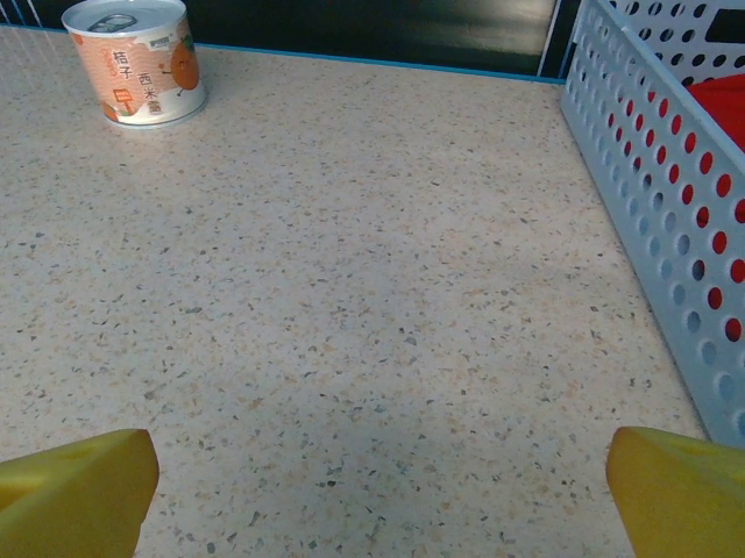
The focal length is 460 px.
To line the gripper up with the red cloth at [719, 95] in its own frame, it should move 0.24m to the right and 0.05m up.
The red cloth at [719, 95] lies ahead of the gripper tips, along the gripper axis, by 0.28m.
